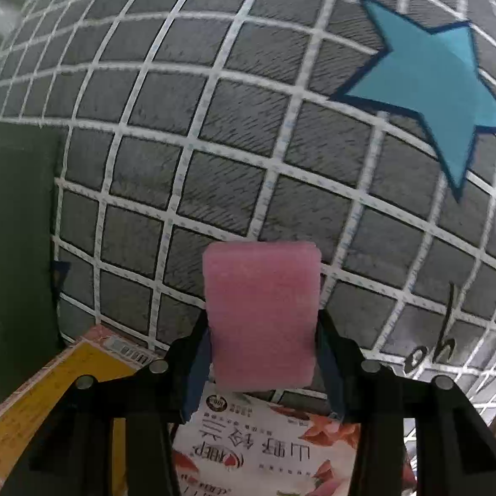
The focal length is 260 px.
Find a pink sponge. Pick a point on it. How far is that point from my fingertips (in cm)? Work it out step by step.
Where the fingertips would meet: at (263, 318), depth ≈ 13.1 cm
Pink sponge: at (262, 314), depth ≈ 10.1 cm
Forward = object depth − fingertip depth = 10.1 − 13.1 = -3.0 cm
Right of the fingertips ≈ 0.0 cm
Down from the fingertips ≈ -1.0 cm
Total distance = √(forward² + right² + down²) = √((-3.0)² + 0.0² + (-1.0)²) = 3.2 cm
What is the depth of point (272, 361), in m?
0.10
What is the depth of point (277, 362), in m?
0.10
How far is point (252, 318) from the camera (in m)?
0.10
